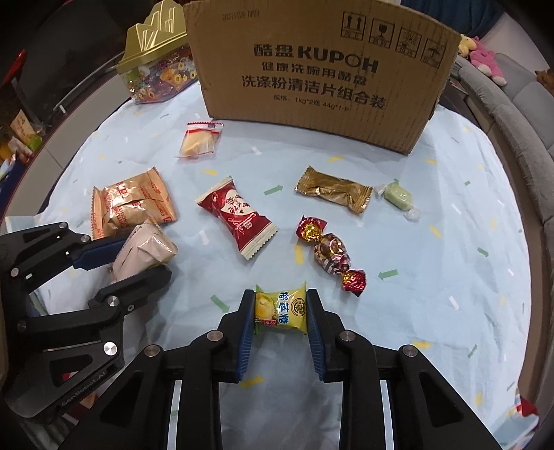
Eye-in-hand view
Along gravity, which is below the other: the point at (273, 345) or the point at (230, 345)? the point at (273, 345)
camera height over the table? 139 millimetres
